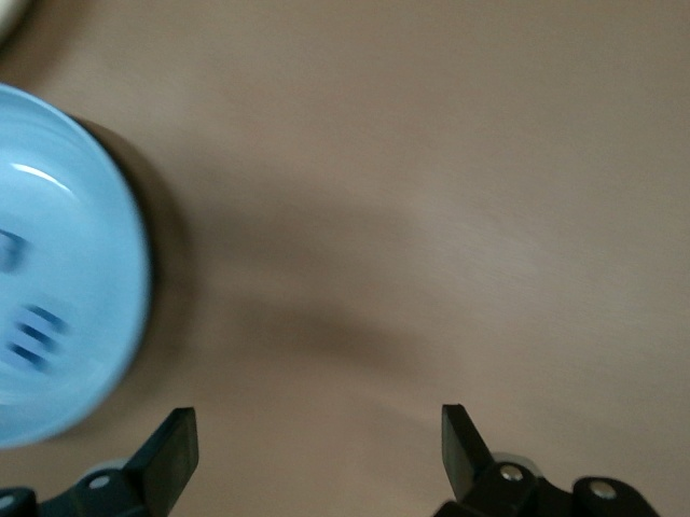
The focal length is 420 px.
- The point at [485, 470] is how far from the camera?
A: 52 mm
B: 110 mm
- B
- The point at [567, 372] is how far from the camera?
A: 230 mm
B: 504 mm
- A
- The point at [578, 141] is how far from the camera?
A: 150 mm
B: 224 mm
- B
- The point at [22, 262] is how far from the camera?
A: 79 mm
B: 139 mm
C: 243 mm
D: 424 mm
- C
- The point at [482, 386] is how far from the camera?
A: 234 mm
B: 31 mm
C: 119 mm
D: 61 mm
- A
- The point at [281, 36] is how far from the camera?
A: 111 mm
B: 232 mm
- B
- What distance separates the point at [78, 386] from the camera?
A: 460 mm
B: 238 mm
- B
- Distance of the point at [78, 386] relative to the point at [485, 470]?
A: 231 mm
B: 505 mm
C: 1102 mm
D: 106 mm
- A
